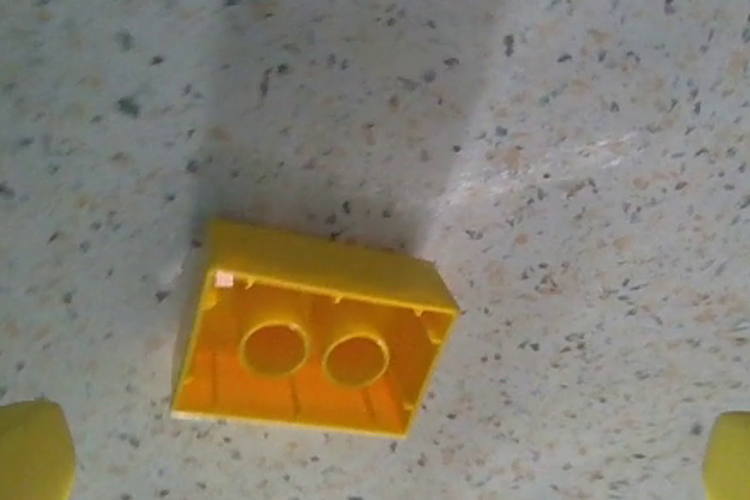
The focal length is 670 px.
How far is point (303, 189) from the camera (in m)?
0.134
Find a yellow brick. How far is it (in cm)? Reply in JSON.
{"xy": [312, 334], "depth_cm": 12.7}
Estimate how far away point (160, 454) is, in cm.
15.3
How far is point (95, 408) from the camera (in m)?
0.144
